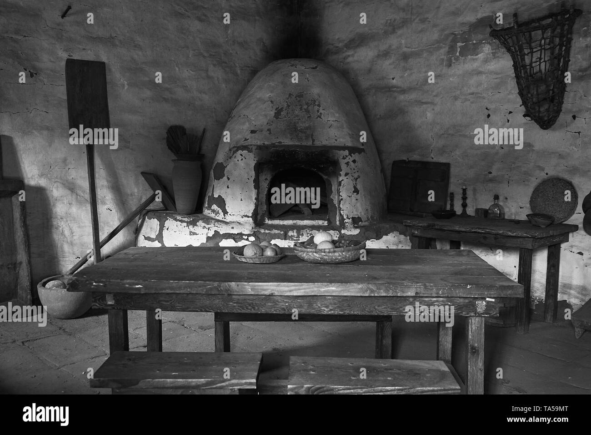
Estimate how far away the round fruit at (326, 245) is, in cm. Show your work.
Edges: (316, 245), (334, 245)
True span ≈ 10.3 cm
Span in pixels = 334 - 316 = 18 px
Focal length ≈ 510 px
Depth = focal length · true span / span in pixels = 510 · 10.3 / 18 = 291.8 cm
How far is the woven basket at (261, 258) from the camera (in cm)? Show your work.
Edges: (233, 252), (281, 259)
True span ≈ 28.4 cm
Span in pixels = √((281 - 233)² + (259 - 252)²) = 49 px
Depth = focal length · true span / span in pixels = 510 · 28.4 / 49 = 295.6 cm
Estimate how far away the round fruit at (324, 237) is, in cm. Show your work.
Edges: (313, 239), (332, 235)
True span ≈ 11.8 cm
Span in pixels = √((332 - 313)² + (239 - 235)²) = 19 px
Depth = focal length · true span / span in pixels = 510 · 11.8 / 19 = 316.7 cm
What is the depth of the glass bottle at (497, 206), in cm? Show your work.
Edges: (496, 194), (496, 219)
True span ≈ 24.9 cm
Span in pixels = 219 - 194 = 25 px
Depth = focal length · true span / span in pixels = 510 · 24.9 / 25 = 508.0 cm
